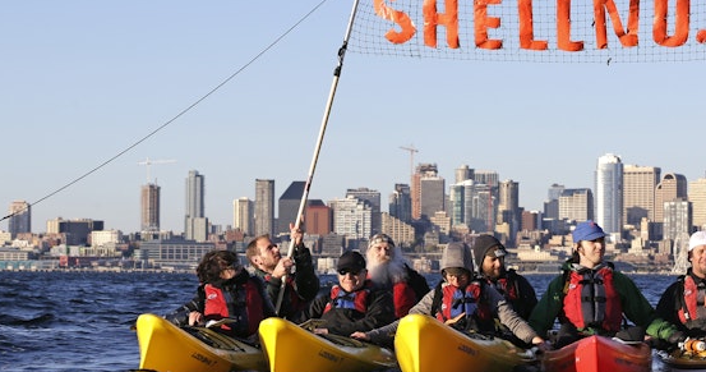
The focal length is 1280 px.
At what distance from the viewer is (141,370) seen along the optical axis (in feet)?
49.1

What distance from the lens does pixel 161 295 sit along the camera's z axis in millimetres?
55299

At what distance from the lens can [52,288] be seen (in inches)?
2802

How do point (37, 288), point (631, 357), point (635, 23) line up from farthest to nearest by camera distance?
point (37, 288), point (635, 23), point (631, 357)

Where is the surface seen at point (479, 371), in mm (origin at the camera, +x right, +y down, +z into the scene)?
(1317, 1935, 13417)

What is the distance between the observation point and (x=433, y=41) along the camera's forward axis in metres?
19.9

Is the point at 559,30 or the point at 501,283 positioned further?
the point at 559,30

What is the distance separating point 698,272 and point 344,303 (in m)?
3.95

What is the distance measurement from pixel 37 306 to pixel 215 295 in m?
24.9

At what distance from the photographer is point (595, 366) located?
12842 millimetres

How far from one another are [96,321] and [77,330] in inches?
165

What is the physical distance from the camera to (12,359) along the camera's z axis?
60.5 feet

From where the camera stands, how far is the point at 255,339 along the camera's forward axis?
591 inches

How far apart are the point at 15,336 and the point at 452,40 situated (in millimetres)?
9983

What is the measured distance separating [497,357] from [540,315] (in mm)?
746

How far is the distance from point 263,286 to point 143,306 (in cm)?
2799

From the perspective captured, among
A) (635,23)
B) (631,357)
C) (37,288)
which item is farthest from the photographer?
(37,288)

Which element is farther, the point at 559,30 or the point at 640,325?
the point at 559,30

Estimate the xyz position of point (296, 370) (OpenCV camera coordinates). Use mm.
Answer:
(-607, 1986, 13755)

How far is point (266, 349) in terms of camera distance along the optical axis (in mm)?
13824

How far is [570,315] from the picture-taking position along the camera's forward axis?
13883 millimetres

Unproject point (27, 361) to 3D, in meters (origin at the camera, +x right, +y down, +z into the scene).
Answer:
(-4.70, 2.53, 18.16)

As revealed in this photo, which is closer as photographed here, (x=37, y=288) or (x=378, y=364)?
(x=378, y=364)
